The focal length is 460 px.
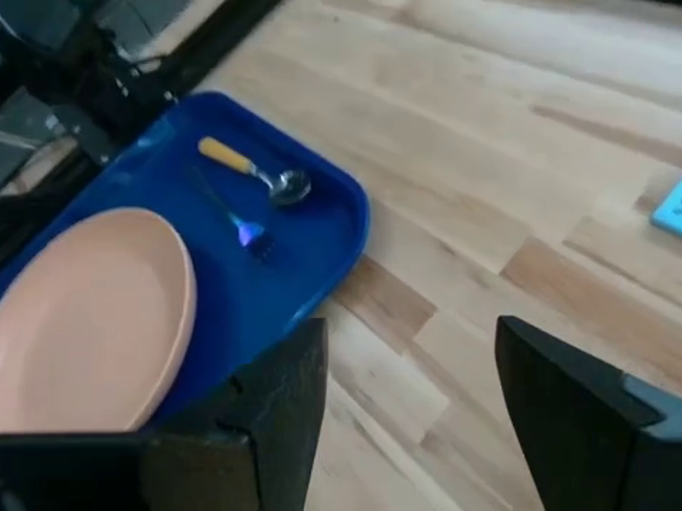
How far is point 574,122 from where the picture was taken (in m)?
0.353

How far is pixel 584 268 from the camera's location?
29.9cm

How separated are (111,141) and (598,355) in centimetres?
57.3

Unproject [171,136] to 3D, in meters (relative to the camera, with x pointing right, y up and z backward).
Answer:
(-0.201, 0.141, -0.564)

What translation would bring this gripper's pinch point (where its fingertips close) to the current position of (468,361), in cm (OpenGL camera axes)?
(6.7, -5.2, -19.6)

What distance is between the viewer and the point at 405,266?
35.8 cm

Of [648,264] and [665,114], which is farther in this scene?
[665,114]

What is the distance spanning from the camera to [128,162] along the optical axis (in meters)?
0.558

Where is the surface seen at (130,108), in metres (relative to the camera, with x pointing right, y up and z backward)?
(-0.253, 0.177, -0.574)

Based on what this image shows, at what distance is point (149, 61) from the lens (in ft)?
2.145

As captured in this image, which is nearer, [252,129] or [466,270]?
[466,270]

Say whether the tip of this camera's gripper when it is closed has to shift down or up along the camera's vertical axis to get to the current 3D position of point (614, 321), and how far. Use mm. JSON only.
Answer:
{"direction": "down", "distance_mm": 23}

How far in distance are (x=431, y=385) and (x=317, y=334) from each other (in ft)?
0.772

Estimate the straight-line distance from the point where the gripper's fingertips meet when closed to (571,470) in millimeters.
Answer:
44

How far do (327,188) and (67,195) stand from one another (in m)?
0.350

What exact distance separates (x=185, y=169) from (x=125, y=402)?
0.836ft

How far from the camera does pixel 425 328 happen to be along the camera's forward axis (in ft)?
1.076

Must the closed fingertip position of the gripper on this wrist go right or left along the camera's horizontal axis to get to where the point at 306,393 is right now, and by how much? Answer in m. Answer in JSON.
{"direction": "left", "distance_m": 0.025}

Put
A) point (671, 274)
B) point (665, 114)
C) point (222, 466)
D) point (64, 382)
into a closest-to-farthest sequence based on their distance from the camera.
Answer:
point (222, 466) → point (671, 274) → point (665, 114) → point (64, 382)

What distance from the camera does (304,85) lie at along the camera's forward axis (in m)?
0.518

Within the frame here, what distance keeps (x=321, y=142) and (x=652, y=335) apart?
32.9 centimetres

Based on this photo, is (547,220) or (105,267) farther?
(105,267)

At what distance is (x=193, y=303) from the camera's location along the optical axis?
398 mm

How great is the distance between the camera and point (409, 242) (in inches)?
14.41

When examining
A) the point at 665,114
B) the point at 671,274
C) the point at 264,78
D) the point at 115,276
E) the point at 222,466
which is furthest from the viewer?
the point at 264,78

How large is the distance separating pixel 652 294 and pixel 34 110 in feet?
2.888

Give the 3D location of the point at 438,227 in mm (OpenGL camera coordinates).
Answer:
(78, 22, -361)
